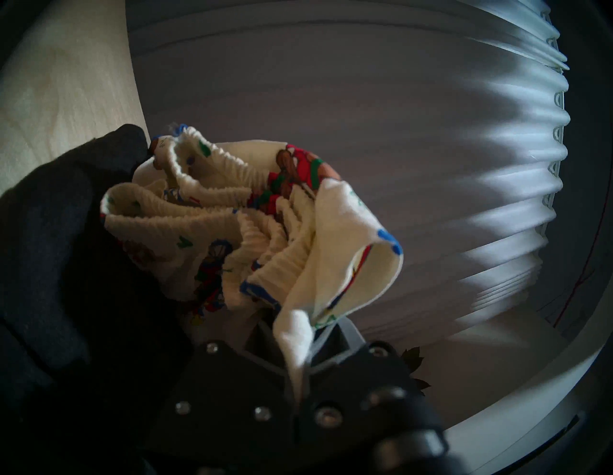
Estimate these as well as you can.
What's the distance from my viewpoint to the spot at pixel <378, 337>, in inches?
It's roughly 53.5 in from the lens.
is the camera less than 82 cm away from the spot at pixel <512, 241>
Nope.
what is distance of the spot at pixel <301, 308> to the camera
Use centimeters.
Maybe 8.7 cm.
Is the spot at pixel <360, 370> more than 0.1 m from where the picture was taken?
Nope.
